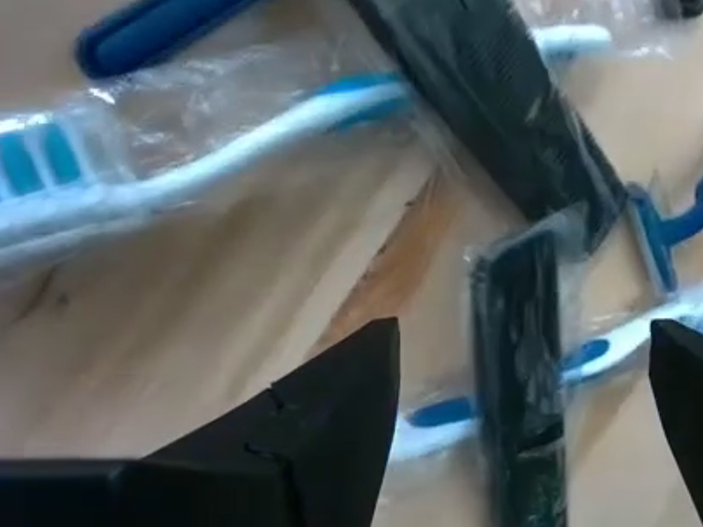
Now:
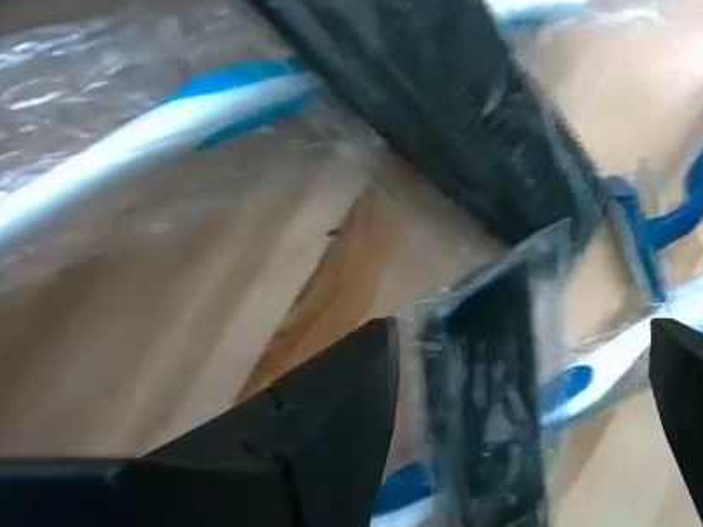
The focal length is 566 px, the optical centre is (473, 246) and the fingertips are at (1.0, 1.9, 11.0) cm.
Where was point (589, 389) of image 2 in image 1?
[606, 355]
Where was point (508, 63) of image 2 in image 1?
[547, 83]
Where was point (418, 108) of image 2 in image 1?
[479, 112]
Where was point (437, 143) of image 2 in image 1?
[491, 140]
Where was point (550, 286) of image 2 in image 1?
[574, 265]
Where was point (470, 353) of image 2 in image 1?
[507, 297]
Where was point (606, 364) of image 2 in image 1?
[621, 340]
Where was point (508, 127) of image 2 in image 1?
[546, 133]
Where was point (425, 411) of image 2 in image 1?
[472, 334]
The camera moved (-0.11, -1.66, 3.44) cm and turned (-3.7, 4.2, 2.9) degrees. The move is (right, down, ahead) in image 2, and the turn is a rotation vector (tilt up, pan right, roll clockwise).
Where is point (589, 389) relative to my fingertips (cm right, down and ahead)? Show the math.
Same point in image 1: (606, 355)
Lens distortion: small
Without the rotation = (606, 355) rotated by (3.7, -4.2, -2.9) degrees = (566, 311)
Shift in y = 311 - 389 = -78 px
Pixels from centre = 311 - 246 = 65 px
Depth = (focal length × move down - pixels from centre × move ahead) / shift = (566 × (-1.66) - 65 × 3.44) / (-78) = (-939.56 - 223.6) / (-78) = -1163.16 / (-78) = 14.9 cm
Right of the camera = (x - centre x) × depth / focal length = (589 - 473) × 14.9 / 566 = 3.1 cm
Down from the camera = (y - centre y) × depth / focal length = (389 - 246) × 14.9 / 566 = 3.8 cm
From the fingertips = (right, down, depth) - fingertips = (3.1, 3.8, 14.9) - (1.0, 1.9, 11.0) = (2.1, 1.9, 3.9) cm
Is that point where the fingertips would close? no
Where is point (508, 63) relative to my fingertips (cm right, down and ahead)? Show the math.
Same point in image 1: (547, 83)
Lens distortion: small
Without the rotation = (547, 83) rotated by (3.7, -4.2, -2.9) degrees = (497, 41)
Shift in y = 41 - 63 = -22 px
Pixels from centre = 41 - 246 = -205 px
Depth = (focal length × move down - pixels from centre × move ahead) / shift = (566 × (-1.66) - (-205) × 3.44) / (-22) = (-939.56 - (-705.2)) / (-22) = -234.36 / (-22) = 10.7 cm
Right of the camera = (x - centre x) × depth / focal length = (508 - 473) × 10.7 / 566 = 0.7 cm
Down from the camera = (y - centre y) × depth / focal length = (63 - 246) × 10.7 / 566 = -3.5 cm
From the fingertips = (right, down, depth) - fingertips = (0.7, -3.5, 10.7) - (1.0, 1.9, 11.0) = (-0.3, -5.4, -0.3) cm
Is that point where the fingertips would close? no
